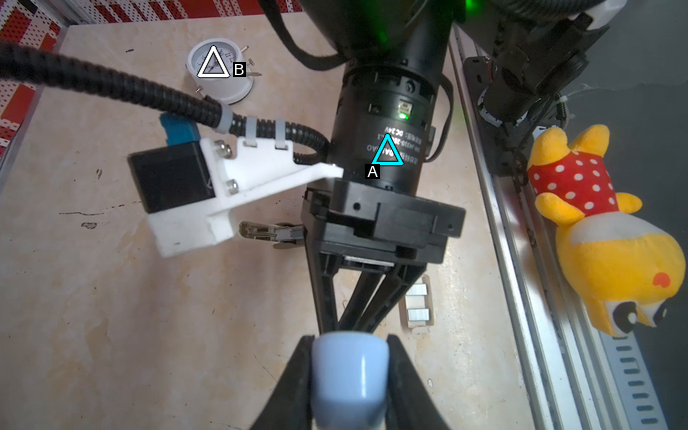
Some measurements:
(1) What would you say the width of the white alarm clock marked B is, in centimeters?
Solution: around 8.0 cm
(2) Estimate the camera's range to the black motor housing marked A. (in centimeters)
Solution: around 11.9 cm
